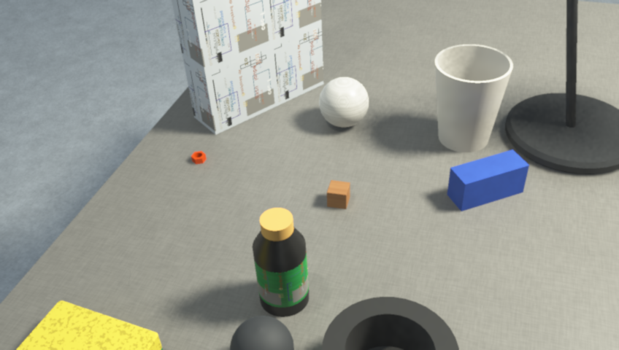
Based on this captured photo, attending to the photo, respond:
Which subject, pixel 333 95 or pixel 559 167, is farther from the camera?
pixel 333 95

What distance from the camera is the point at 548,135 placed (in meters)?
0.799

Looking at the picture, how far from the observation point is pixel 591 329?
0.595 metres

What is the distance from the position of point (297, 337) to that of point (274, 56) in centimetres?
41.0

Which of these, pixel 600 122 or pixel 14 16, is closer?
pixel 600 122

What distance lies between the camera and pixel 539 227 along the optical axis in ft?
2.299

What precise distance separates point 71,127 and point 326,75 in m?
1.312

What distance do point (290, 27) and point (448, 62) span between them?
21.5cm

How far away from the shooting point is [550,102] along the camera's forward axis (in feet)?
2.809

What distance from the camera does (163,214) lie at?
0.745 metres

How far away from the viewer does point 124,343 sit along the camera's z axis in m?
0.573

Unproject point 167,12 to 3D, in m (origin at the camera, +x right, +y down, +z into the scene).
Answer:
(-0.592, -0.678, 2.647)

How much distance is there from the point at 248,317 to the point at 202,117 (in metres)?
0.343

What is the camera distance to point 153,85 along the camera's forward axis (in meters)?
2.201

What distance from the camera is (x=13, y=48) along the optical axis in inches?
96.90

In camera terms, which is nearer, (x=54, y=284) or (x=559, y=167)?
(x=54, y=284)

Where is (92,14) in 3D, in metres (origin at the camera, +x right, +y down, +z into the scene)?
(-0.913, -0.677, 2.669)

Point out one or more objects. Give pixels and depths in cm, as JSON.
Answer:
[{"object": "cup", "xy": [469, 99], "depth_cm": 74.7}, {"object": "nut", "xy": [198, 157], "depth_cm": 81.2}]
